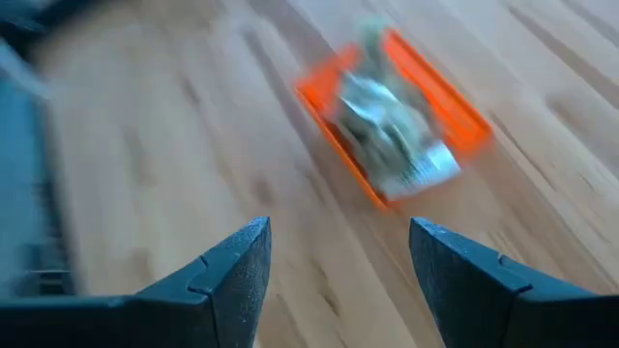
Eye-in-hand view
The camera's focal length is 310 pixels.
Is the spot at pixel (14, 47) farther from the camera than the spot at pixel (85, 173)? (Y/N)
Y
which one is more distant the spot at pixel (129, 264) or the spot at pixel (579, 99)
The spot at pixel (129, 264)
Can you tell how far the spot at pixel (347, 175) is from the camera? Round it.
Around 13 inches
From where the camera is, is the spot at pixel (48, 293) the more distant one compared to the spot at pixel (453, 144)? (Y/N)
Y
